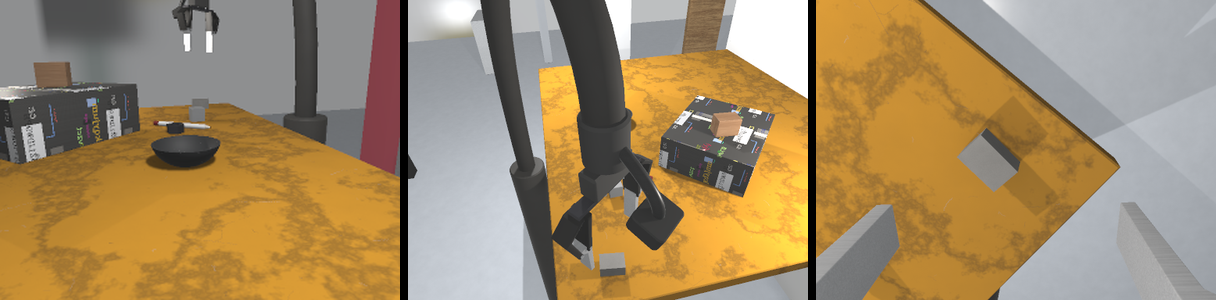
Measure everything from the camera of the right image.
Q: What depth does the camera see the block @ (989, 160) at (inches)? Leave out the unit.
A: 10.1
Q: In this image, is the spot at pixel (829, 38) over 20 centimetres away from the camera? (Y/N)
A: Y.
